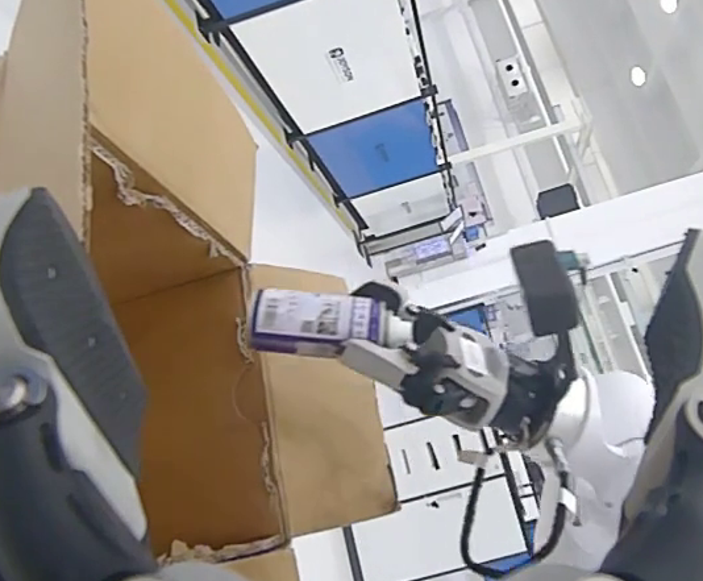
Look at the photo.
The spot at pixel (219,326) lies at roughly 0.5 meters from the camera.
The range from the camera to the spot at pixel (454,488) is 3.1 meters.
The range from the camera to the spot at pixel (317,382) is 0.6 meters.
Out of the spot at pixel (199,23) and the spot at pixel (504,61), closest to the camera is the spot at pixel (199,23).
